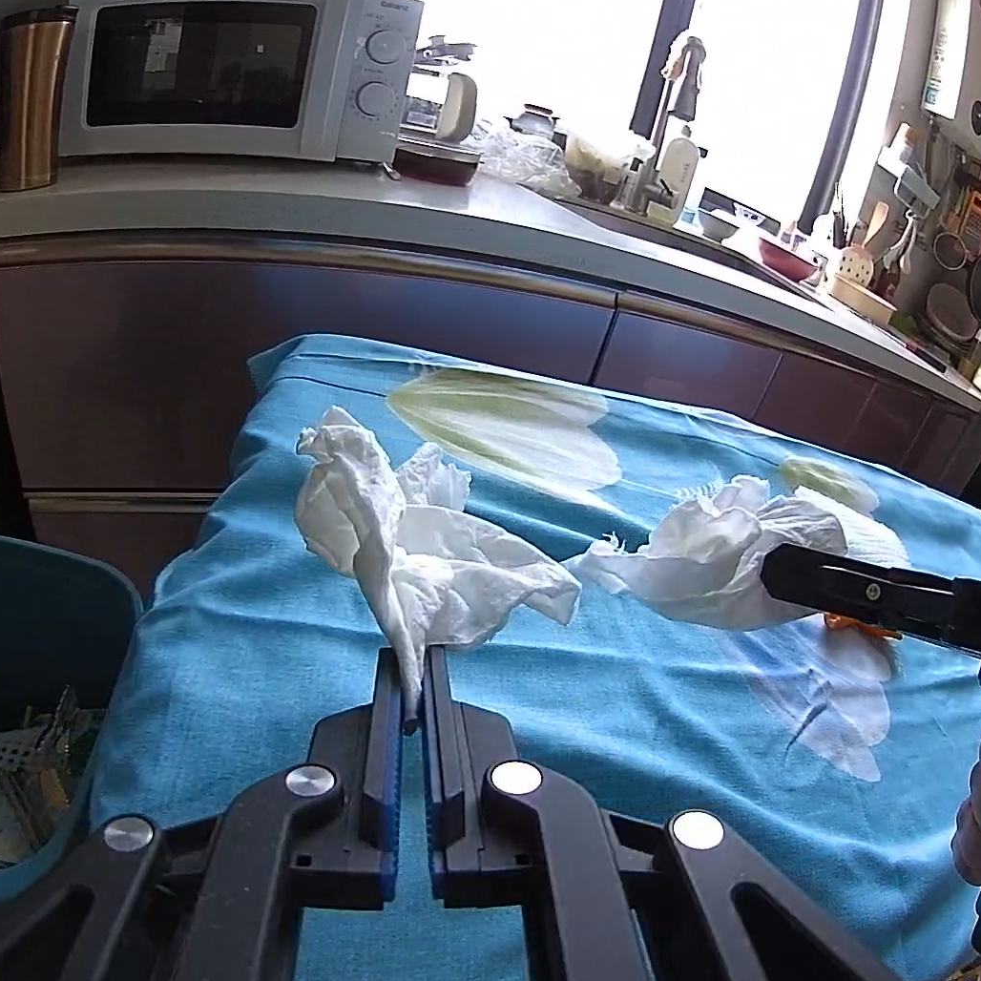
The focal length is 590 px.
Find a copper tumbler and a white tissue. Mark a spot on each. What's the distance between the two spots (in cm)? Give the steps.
Copper tumbler: pixel (25, 112), depth: about 38.9 cm
White tissue: pixel (438, 576), depth: about 12.2 cm
Gap in the image plane: about 56.9 cm
Depth gap = 38.9 - 12.2 = 26.7 cm
Distance = sqrt(gap in the image plane^2 + depth gap^2) = sqrt(56.9^2 + 26.7^2) = 62.9 cm
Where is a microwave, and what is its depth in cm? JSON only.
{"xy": [178, 64], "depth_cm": 51.1}
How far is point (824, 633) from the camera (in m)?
0.283
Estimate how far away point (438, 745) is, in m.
0.088
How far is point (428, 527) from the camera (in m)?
0.136
